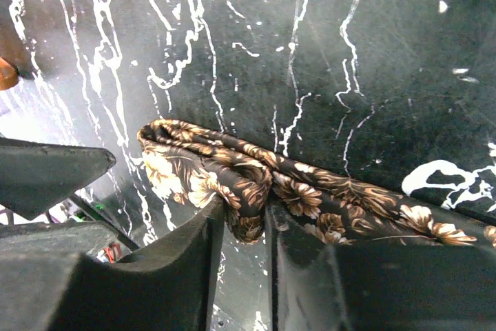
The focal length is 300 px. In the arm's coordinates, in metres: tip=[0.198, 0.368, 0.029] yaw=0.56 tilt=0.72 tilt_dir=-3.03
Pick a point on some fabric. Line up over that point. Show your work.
Fabric: at (202, 163)
Going straight down, the gripper lands at: (259, 190)
Offset right in the image ≈ -0.015 m
Offset up in the image ≈ 0.023 m
Image right, in the arm's axes = (cos(yaw), sin(yaw)) = (cos(0.56), sin(0.56)) = (0.847, 0.531)
Image up, in the arm's axes = (-sin(yaw), cos(yaw)) = (-0.531, 0.847)
Move = offset right × image right + offset up × image up = -0.015 × (0.847, 0.531) + 0.023 × (-0.531, 0.847) = (-0.025, 0.012) m
Target = tip + move = (0.198, 0.368) + (-0.025, 0.012) = (0.173, 0.380) m
Length of the move = √((-0.025)² + 0.012²) = 0.028 m
Lined up before moving (within 0.02 m)? 0.028 ≥ 0.02, so no
